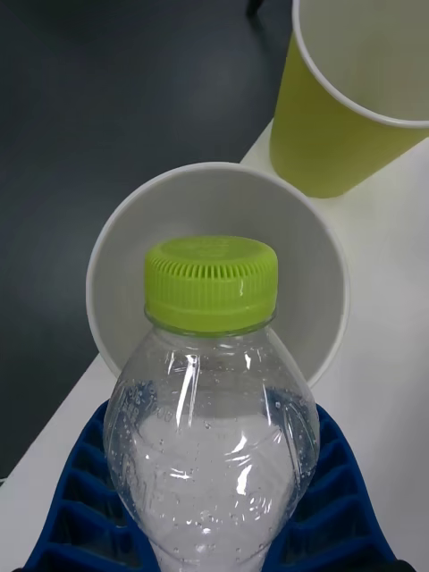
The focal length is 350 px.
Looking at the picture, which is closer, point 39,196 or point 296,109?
point 296,109

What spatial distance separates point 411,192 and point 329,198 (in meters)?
0.133

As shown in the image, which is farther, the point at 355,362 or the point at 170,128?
the point at 170,128

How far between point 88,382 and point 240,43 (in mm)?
577

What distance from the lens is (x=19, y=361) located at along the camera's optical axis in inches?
18.87

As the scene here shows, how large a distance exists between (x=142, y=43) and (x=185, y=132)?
0.174 m

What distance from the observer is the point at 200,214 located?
35.6 centimetres

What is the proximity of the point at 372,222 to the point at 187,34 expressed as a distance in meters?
0.427

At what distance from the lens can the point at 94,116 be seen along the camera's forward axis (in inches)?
21.51

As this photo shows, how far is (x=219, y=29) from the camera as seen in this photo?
572mm

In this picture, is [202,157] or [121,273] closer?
[121,273]

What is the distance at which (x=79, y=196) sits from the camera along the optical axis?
0.527 metres

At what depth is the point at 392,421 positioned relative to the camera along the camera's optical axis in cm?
49.5

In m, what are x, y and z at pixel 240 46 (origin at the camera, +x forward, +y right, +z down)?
(0.568, 0.045, -0.393)

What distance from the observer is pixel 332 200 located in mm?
534

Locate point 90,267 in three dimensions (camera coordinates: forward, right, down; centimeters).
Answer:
(26.5, -9.2, -1.5)

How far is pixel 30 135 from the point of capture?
1.760ft

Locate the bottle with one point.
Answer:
(214,411)
